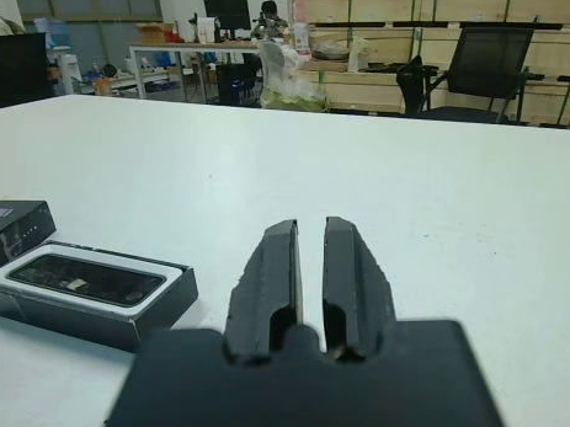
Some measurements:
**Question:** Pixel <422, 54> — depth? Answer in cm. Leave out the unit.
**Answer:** 235.3

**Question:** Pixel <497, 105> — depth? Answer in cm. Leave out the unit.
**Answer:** 208.2

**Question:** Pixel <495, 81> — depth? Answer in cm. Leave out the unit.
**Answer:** 197.5

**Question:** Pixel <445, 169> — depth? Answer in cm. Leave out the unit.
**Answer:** 40.4

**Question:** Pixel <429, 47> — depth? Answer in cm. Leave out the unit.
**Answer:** 232.1

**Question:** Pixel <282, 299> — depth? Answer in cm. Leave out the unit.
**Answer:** 7.9

